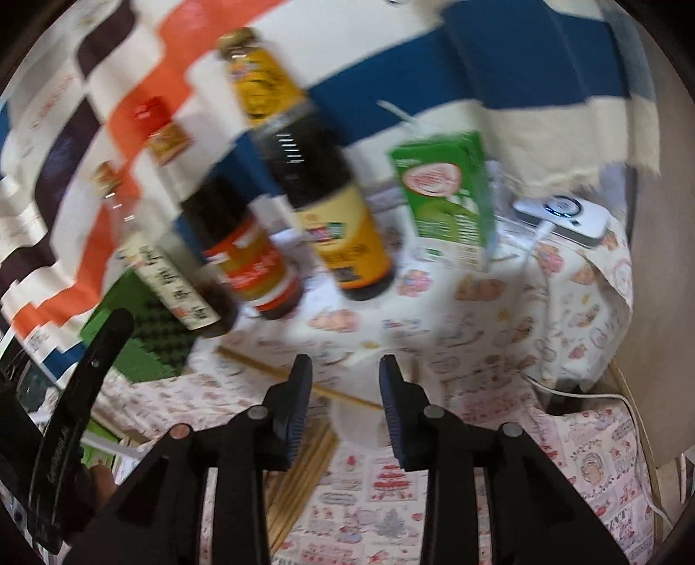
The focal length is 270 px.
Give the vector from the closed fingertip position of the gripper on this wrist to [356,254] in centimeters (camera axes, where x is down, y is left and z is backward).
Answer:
(-6.6, -0.7, -7.2)

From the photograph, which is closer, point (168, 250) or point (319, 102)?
point (319, 102)

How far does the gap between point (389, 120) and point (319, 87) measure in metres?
0.06

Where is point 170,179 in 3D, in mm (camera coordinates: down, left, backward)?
(-106, 164, -192)

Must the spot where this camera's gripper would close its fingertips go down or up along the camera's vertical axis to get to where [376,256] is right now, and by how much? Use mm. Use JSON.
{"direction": "up", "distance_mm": 66}

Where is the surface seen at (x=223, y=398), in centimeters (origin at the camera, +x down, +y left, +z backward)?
(15.9, 18.6, -35.0)

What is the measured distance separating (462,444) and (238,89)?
216mm

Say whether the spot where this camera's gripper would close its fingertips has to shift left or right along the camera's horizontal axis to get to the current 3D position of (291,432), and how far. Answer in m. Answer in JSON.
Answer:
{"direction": "left", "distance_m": 0.018}

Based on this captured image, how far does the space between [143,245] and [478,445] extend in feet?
0.99

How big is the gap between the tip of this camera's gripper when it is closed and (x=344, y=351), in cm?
13.1

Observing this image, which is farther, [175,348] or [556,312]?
[175,348]

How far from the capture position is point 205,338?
0.31m

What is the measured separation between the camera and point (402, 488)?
215 millimetres

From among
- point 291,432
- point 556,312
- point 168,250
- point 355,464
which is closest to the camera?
point 291,432

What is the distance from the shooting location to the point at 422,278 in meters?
0.22

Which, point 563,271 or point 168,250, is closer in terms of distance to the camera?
point 563,271

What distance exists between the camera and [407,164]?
17.4cm

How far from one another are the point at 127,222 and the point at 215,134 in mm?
130

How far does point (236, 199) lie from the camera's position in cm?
21.0

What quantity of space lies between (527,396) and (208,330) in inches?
14.75

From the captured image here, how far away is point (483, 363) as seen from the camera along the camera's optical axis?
0.26m

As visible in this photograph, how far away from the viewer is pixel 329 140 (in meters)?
0.16

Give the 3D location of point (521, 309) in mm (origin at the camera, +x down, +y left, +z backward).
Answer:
(15, -166, -212)

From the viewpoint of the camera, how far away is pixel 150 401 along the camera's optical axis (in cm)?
41.9

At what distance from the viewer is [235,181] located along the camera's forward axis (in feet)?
0.69

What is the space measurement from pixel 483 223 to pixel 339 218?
4.17 inches

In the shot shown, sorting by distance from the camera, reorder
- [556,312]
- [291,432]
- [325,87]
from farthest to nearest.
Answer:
[556,312]
[325,87]
[291,432]
